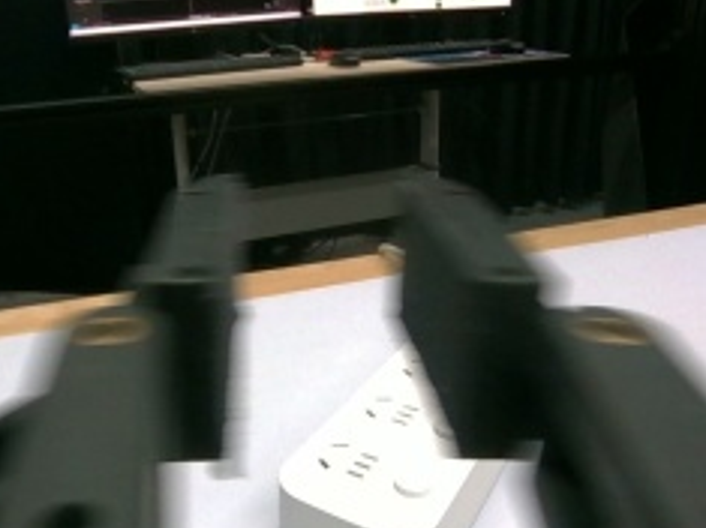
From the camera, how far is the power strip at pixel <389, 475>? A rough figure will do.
around 27 cm
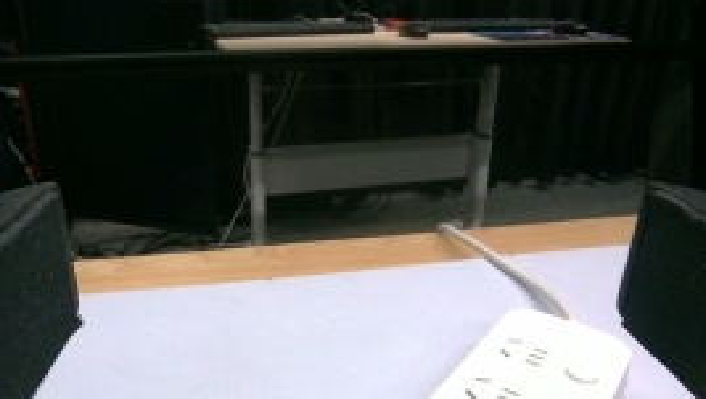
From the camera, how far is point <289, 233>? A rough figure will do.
around 223 cm
